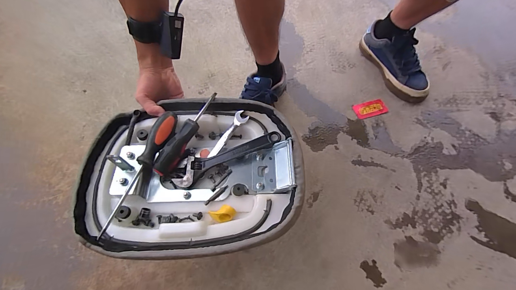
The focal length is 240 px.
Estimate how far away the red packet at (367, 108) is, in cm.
69.4
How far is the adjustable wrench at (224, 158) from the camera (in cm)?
43.5
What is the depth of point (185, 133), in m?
0.422
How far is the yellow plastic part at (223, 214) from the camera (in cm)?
38.8
